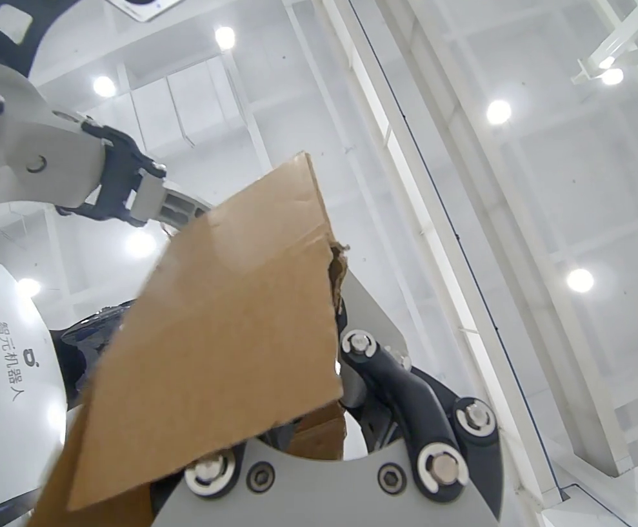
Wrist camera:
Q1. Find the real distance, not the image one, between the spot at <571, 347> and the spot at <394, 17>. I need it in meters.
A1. 4.391 meters

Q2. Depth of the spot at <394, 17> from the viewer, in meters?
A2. 3.776 meters

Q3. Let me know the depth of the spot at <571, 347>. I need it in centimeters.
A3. 303.7 centimeters

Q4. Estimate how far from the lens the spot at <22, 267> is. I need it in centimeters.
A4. 411.8 centimeters

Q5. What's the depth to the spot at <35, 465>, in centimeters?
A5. 29.7 centimeters

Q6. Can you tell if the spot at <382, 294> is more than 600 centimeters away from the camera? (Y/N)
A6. N

